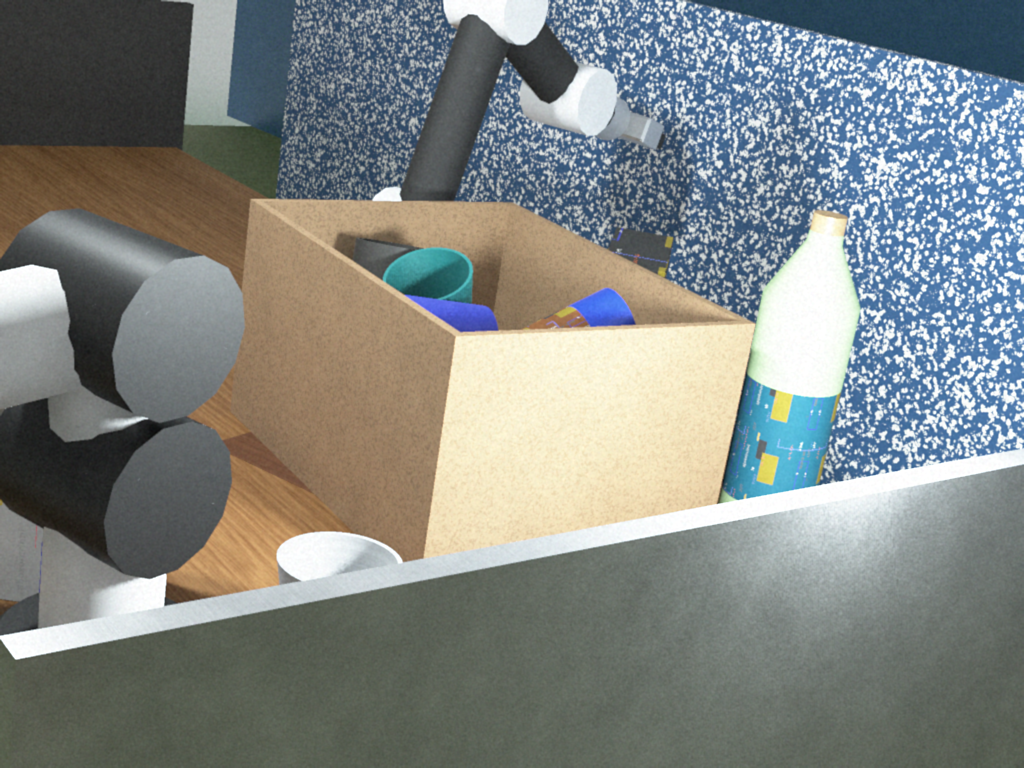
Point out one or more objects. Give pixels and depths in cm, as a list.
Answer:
- bottle [794, 369]: 133.8 cm

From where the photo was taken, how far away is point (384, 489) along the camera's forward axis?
124.8cm

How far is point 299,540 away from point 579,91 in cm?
79.6

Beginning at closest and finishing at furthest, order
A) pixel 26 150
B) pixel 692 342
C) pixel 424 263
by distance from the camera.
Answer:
1. pixel 692 342
2. pixel 424 263
3. pixel 26 150

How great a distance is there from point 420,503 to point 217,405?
0.409m

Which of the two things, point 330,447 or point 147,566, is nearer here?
point 147,566

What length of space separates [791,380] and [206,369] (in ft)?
1.951

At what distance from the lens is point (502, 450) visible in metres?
1.201

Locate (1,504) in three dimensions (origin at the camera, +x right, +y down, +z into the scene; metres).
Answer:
(-0.365, 0.086, 1.079)

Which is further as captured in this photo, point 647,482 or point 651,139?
point 651,139

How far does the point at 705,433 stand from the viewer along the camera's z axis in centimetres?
131.5

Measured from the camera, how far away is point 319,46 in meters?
2.654

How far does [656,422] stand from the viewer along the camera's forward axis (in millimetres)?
1279

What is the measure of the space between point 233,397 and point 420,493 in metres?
0.382

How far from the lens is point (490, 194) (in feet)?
7.517

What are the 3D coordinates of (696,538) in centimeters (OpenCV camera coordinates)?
(10.7, 8.9, 87.1)

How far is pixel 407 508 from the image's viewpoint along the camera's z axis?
121.6 cm

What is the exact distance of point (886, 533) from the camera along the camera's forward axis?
98.7 cm
